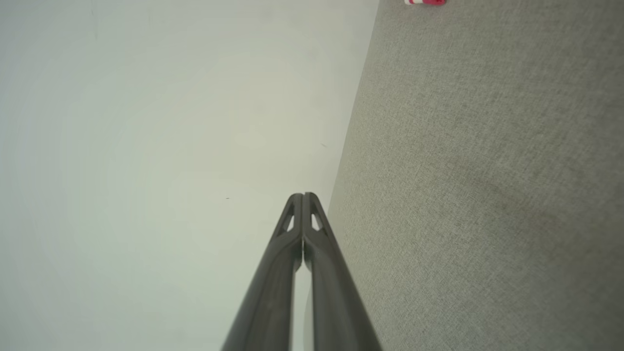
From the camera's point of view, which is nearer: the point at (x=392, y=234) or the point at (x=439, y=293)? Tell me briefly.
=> The point at (x=439, y=293), it seems.
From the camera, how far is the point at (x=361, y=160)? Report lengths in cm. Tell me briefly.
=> Depth: 35.4 cm.
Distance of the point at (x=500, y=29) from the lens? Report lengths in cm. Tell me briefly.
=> Depth: 14.6 cm.
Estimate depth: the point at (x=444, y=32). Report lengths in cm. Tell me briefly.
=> The depth is 19.4 cm.
